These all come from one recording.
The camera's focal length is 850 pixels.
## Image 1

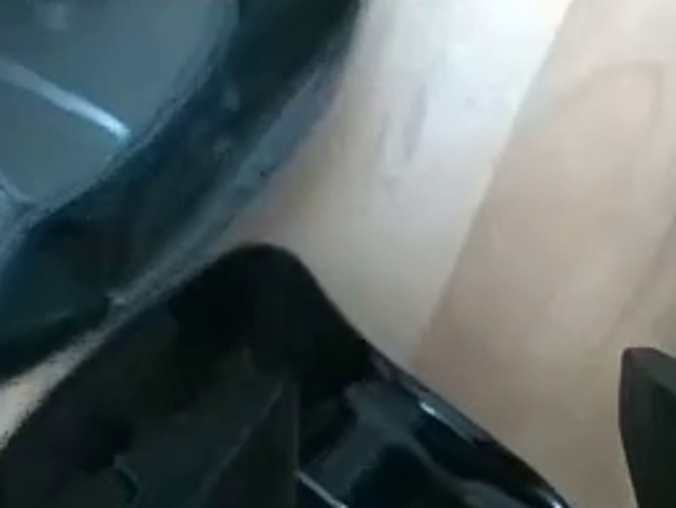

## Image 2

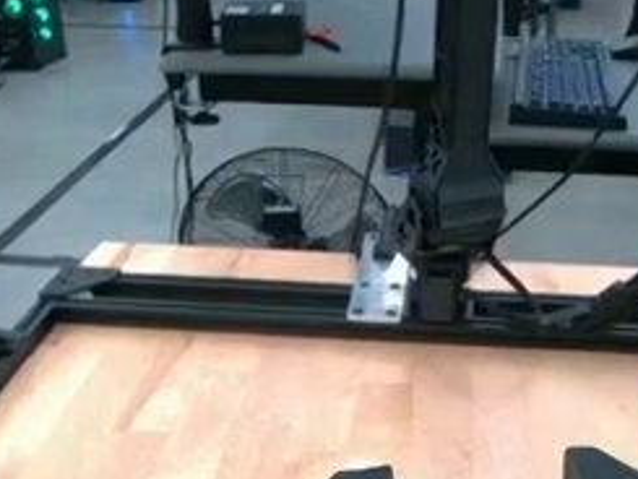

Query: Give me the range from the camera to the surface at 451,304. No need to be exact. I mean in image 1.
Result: 5 in
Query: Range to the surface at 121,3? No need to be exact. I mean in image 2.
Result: 256 in
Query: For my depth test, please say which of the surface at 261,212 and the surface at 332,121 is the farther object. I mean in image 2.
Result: the surface at 332,121
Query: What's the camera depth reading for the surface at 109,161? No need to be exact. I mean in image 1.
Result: 4 in
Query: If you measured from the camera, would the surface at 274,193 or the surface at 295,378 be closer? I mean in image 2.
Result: the surface at 295,378
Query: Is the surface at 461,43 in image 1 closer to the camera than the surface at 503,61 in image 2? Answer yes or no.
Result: yes
